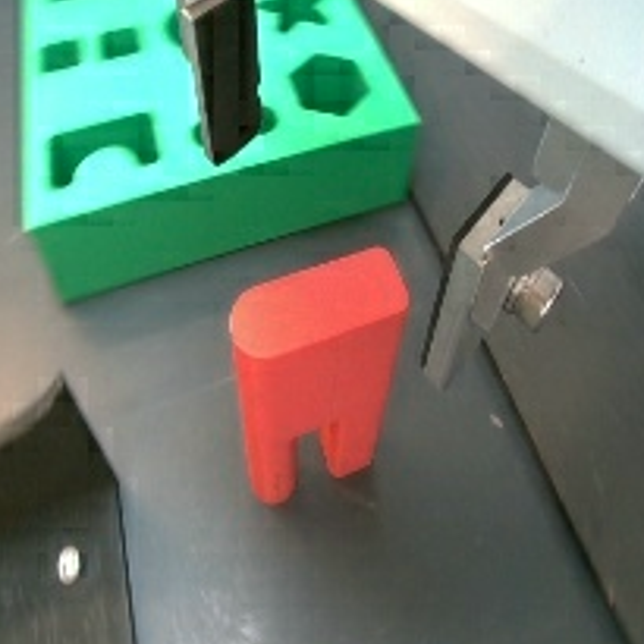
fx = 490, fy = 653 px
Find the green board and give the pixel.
[136, 98]
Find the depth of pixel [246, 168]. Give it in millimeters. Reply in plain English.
Pixel [246, 168] lies at roughly 277 millimetres from the camera.
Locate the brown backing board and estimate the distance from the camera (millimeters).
I'd need a view that shows the brown backing board, and this one doesn't.
